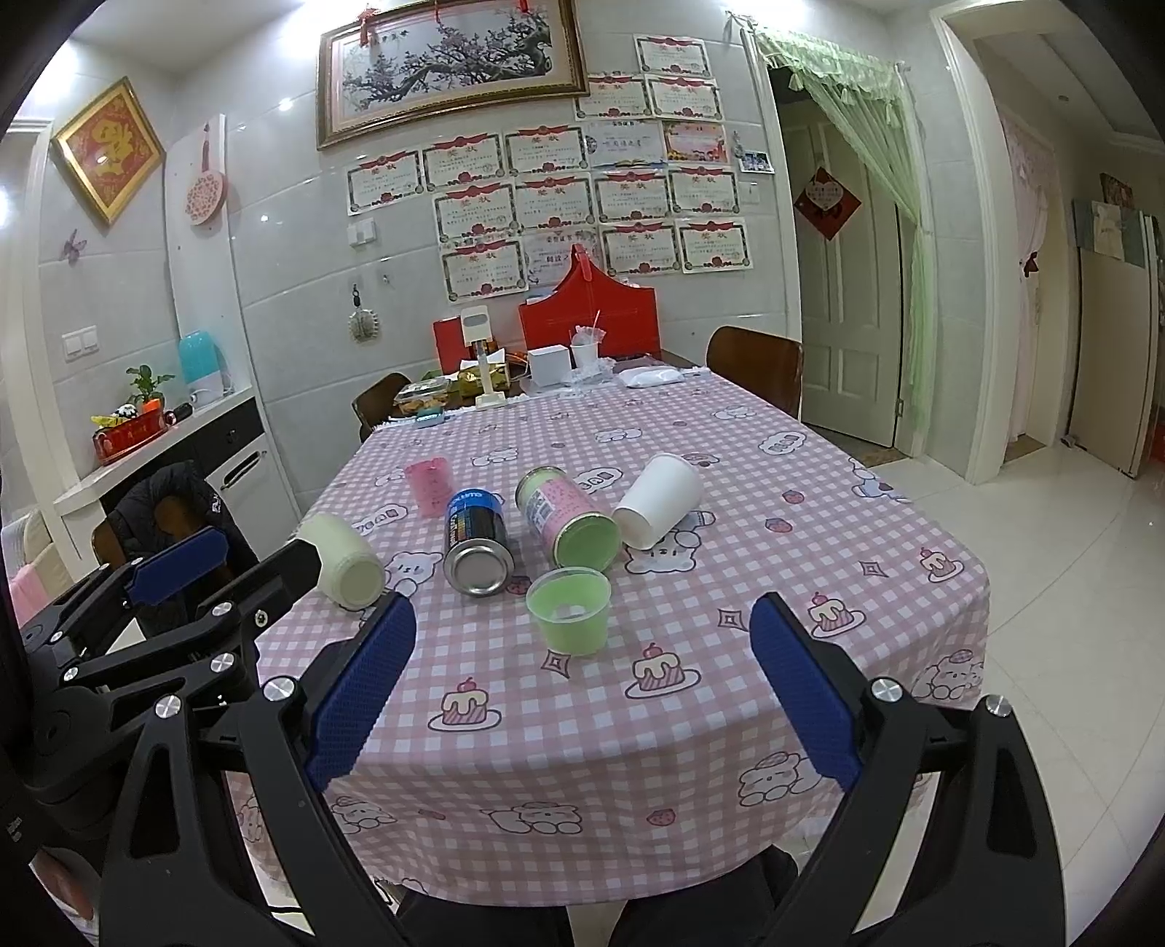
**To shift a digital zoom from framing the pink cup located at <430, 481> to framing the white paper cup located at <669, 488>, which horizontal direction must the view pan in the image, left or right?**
right

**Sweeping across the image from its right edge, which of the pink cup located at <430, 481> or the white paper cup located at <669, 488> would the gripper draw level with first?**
the white paper cup

